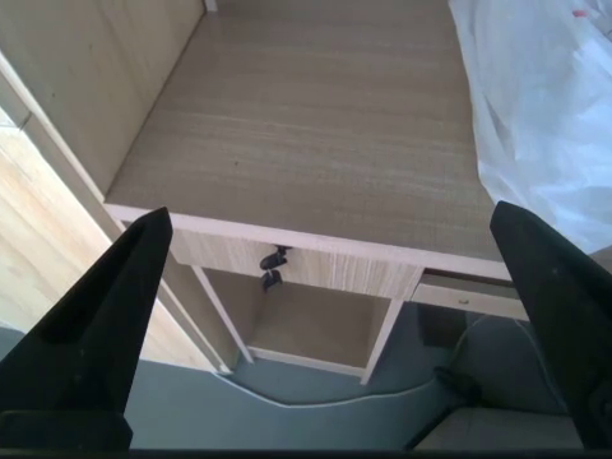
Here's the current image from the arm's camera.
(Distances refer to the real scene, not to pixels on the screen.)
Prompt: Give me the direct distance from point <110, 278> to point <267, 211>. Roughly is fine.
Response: 29 centimetres

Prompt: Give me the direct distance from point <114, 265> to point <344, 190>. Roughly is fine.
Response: 31 centimetres

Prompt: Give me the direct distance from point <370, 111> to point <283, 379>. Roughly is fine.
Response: 74 centimetres

